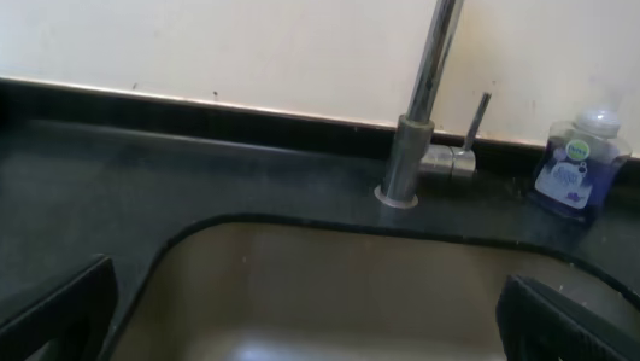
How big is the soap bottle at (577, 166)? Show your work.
Real size ~ 12.8 cm
Endpoints: (555, 212), (606, 109)
Apparent size = sqrt((606 - 555)**2 + (212 - 109)**2) = 115 px
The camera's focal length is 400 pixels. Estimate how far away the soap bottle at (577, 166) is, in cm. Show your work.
Depth = focal length * real size / apparent size = 400 * 12.8 / 115 = 44.5 cm
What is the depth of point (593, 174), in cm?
43.5
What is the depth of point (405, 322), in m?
0.448
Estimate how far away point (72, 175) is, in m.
0.406
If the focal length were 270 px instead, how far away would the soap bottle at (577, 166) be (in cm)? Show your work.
Depth = focal length * real size / apparent size = 270 * 12.8 / 115 = 30.1 cm
